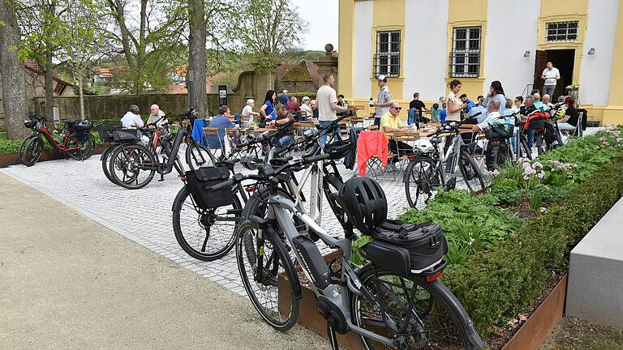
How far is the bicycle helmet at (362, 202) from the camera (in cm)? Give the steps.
Edge pixels: (351, 177), (378, 226)
Real span ≈ 28.1 cm
Apparent span = √((378 − 351)² + (226 − 177)²) = 56 px
Focal length ≈ 530 px
Distance = focal length × real span / apparent span = 530 × 28.1 / 56 = 265.9 cm
